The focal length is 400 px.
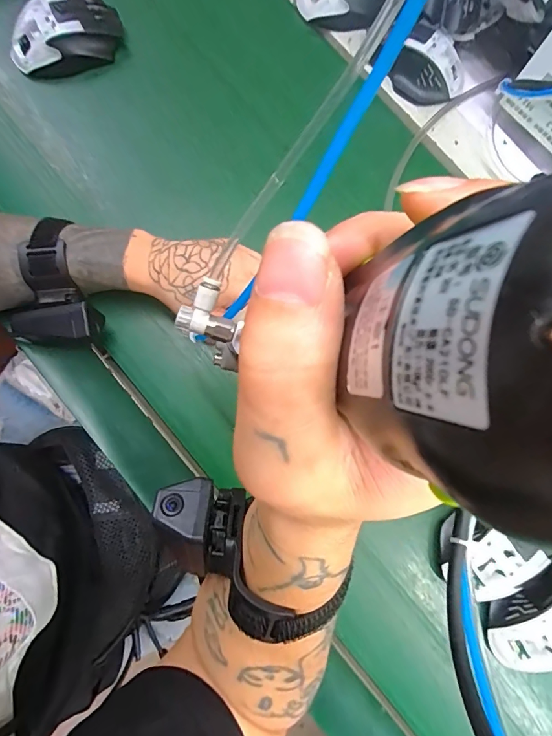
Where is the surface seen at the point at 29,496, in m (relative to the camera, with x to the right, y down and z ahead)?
(-0.209, 0.107, 0.337)

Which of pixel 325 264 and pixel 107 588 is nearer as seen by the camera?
pixel 325 264

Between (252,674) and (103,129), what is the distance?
0.619 m

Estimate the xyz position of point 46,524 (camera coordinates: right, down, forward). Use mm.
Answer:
(-182, 123, 319)

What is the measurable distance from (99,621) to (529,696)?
0.398 metres

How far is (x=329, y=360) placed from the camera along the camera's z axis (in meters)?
0.079

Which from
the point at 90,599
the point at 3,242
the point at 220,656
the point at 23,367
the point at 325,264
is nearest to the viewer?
the point at 325,264

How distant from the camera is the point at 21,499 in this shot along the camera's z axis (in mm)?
331

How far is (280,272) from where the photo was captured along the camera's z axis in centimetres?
7.7

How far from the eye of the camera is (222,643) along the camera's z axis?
0.767 ft

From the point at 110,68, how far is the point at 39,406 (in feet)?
1.287

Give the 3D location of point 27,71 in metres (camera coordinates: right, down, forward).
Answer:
(-0.260, -0.310, 0.388)

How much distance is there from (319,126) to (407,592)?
1.274ft

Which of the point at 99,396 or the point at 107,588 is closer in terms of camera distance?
the point at 99,396

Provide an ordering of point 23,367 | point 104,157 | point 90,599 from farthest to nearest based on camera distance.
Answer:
1. point 104,157
2. point 23,367
3. point 90,599

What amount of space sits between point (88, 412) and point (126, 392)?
3.7 centimetres

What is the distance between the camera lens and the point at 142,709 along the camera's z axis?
228 mm

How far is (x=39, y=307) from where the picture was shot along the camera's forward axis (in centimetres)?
32.7

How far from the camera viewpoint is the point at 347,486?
0.345ft

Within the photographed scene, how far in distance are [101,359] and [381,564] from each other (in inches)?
12.59

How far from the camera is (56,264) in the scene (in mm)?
308

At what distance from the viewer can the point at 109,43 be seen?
0.398 m

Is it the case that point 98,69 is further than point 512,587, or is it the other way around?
point 98,69
